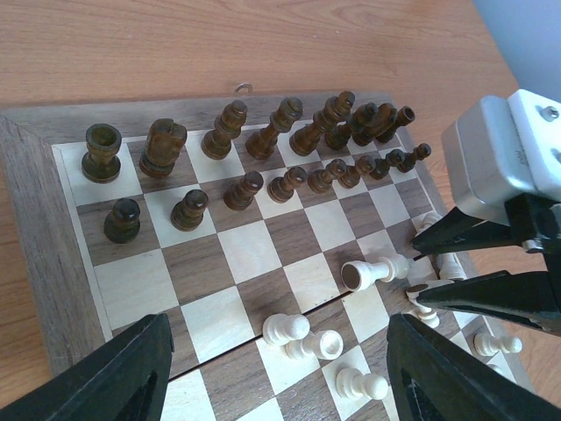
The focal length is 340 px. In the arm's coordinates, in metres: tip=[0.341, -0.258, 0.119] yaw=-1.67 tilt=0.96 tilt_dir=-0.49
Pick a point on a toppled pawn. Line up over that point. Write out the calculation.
Toppled pawn: pixel (121, 225)
Spot straight below the gripper: (197, 348)
Offset right in the picture ≈ -0.044 m
Offset up in the picture ≈ 0.047 m
Picture right, in the arm's axes = (cos(yaw), sin(yaw)) = (cos(-1.67), sin(-1.67)) = (-0.099, -0.995)
Picture up, in the arm's axes = (-sin(yaw), cos(yaw)) = (0.995, -0.099)
Move = offset right × picture right + offset up × picture up = -0.044 × (-0.099, -0.995) + 0.047 × (0.995, -0.099) = (0.051, 0.039) m
Target = tip + move = (0.341, -0.258) + (0.051, 0.039) = (0.392, -0.219) m
Distance to move = √(0.051² + 0.039²) = 0.064 m
Already lined up (within 0.02 m)? 0.064 ≥ 0.02, so no
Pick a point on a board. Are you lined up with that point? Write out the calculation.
Board: pixel (267, 259)
Spot straight below the gripper: (197, 348)
Offset right in the picture ≈ 0.035 m
Offset up in the picture ≈ 0.049 m
Picture right, in the arm's axes = (cos(yaw), sin(yaw)) = (cos(-1.67), sin(-1.67)) = (-0.099, -0.995)
Picture up, in the arm's axes = (-sin(yaw), cos(yaw)) = (0.995, -0.099)
Move = offset right × picture right + offset up × picture up = 0.035 × (-0.099, -0.995) + 0.049 × (0.995, -0.099) = (0.045, -0.040) m
Target = tip + move = (0.341, -0.258) + (0.045, -0.040) = (0.386, -0.298) m
Distance to move = √(0.045² + (-0.040)²) = 0.060 m
Lined up (within 0.02 m)? 0.060 ≥ 0.02, so no
